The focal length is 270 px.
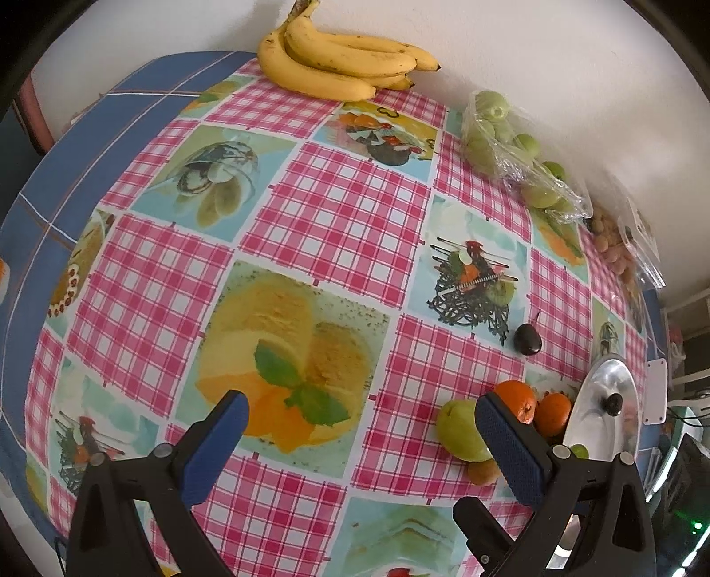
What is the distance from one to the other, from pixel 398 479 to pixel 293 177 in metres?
0.243

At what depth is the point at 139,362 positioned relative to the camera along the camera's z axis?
0.139 m

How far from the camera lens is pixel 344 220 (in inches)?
7.92

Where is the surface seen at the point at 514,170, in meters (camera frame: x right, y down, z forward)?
(0.161, -0.148, 0.222)

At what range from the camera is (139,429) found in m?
0.126

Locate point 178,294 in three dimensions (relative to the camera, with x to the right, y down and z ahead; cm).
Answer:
(-12.5, -1.2, 15.8)

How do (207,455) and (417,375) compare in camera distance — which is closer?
(207,455)

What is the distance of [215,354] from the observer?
15.6 cm

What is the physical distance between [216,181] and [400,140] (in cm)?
18.7

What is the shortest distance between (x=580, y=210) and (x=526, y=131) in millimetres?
142

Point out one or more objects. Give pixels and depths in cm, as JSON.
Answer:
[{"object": "checked cloth", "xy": [337, 213], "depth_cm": 20.2}]

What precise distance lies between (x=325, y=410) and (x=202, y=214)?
171mm

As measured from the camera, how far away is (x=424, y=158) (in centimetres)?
24.2

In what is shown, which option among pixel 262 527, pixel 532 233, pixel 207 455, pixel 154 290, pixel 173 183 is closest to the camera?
pixel 207 455

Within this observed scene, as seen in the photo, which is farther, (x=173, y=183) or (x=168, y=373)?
(x=173, y=183)

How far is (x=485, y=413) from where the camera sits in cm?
9.7

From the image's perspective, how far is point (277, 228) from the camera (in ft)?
0.614

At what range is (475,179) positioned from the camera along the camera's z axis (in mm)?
255
